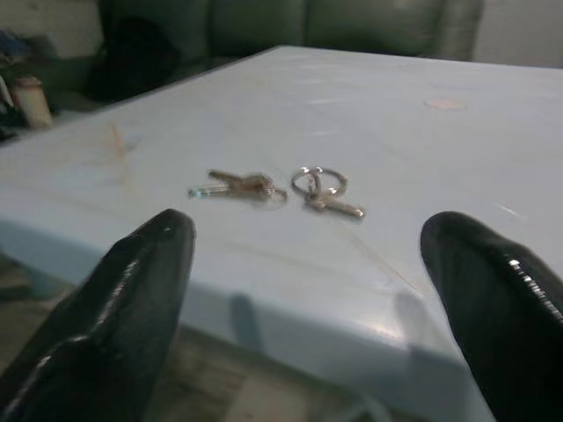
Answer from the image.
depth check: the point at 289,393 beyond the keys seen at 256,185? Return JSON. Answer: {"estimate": true}
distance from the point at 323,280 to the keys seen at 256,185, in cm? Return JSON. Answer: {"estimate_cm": 9.7}
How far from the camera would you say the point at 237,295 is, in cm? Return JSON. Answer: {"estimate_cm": 17.1}
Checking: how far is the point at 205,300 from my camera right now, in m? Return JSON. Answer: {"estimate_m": 0.177}
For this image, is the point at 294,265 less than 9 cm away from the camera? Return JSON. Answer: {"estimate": false}
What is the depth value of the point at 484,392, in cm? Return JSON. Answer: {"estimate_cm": 7.5}
